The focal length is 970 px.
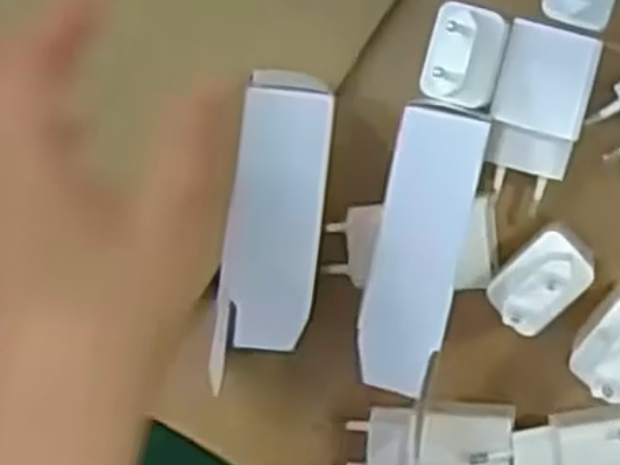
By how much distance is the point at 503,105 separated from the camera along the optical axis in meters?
0.396

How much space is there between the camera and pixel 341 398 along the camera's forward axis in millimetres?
456

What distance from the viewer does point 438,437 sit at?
414mm

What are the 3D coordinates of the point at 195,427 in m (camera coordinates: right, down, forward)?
(-0.045, 0.083, 0.456)

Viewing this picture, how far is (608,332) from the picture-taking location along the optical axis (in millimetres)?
373

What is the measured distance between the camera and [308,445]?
458mm

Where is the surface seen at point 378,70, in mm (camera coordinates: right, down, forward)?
(31, -71, 429)

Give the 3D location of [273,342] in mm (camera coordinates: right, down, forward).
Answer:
(-12, 44, 416)

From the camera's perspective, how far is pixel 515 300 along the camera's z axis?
36.6 centimetres

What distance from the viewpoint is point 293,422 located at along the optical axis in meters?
0.457

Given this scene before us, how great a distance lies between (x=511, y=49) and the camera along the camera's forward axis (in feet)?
1.293

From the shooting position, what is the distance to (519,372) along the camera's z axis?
43.4 cm
